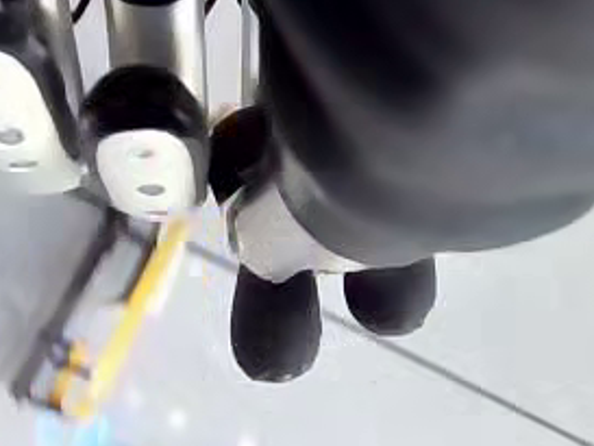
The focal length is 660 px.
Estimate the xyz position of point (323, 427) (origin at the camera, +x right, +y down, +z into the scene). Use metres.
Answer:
(0.025, 0.195, 0.629)

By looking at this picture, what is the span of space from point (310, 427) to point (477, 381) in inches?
6.45

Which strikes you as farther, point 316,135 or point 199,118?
point 199,118

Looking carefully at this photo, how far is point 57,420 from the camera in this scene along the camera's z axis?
0.528 meters

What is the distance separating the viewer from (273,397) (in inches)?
24.11

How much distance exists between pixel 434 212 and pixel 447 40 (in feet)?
0.086

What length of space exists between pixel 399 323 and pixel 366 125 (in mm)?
101

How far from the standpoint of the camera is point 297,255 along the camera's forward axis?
11.2cm

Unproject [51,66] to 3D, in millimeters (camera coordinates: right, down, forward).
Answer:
(-34, -22, 90)

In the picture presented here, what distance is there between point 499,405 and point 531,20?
2.405 ft

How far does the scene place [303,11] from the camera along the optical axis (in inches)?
2.28

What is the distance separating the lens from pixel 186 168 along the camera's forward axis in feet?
0.333

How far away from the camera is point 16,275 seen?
524 millimetres

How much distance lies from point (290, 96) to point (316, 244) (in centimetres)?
3.9

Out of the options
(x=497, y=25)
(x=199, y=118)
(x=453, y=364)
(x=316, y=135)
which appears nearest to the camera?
(x=497, y=25)

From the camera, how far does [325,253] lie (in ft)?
0.358

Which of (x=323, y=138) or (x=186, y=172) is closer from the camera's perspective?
(x=323, y=138)

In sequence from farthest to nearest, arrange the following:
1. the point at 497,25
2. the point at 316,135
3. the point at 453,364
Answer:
the point at 453,364 > the point at 316,135 > the point at 497,25

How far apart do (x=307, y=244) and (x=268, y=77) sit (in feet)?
0.138

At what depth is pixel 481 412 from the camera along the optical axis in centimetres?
71.0

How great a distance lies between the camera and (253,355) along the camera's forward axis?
131 mm

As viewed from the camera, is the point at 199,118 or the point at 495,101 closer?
the point at 495,101

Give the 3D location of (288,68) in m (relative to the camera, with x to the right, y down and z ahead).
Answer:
(-0.001, -0.015, 0.065)
